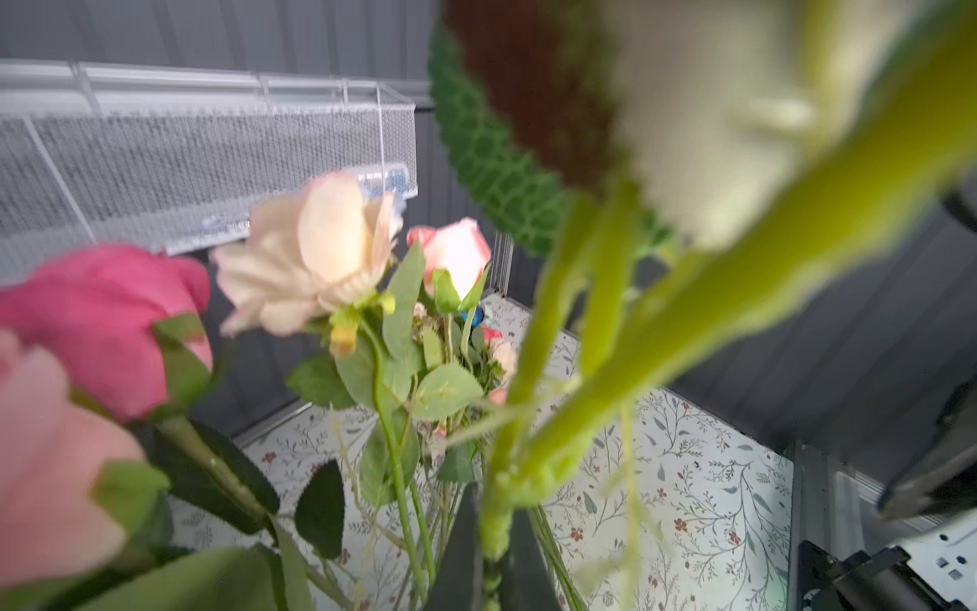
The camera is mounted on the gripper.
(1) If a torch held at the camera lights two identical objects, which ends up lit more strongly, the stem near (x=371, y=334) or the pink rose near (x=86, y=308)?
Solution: the pink rose
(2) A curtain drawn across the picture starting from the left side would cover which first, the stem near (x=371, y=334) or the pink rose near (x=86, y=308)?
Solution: the pink rose
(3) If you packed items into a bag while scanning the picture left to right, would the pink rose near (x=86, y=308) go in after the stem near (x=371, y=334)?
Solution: no
